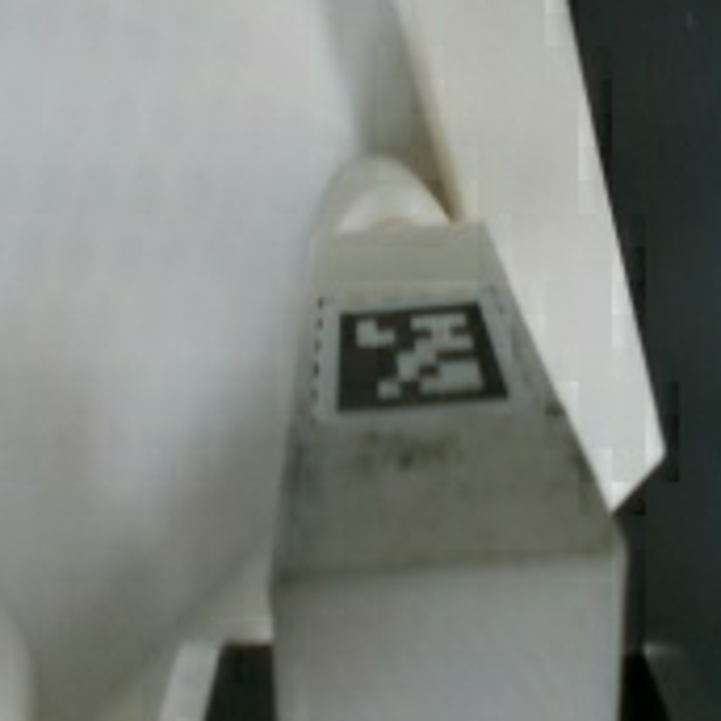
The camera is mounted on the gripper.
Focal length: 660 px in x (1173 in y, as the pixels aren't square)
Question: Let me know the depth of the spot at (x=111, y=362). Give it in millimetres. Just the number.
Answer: 157

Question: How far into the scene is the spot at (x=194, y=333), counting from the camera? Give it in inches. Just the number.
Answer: 6.2

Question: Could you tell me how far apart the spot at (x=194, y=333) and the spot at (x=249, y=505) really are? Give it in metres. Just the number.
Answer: 0.028

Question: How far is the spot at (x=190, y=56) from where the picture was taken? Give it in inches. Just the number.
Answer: 5.8

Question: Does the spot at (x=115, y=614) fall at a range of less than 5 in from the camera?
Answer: No.

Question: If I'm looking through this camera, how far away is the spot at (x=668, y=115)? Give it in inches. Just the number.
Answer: 6.4

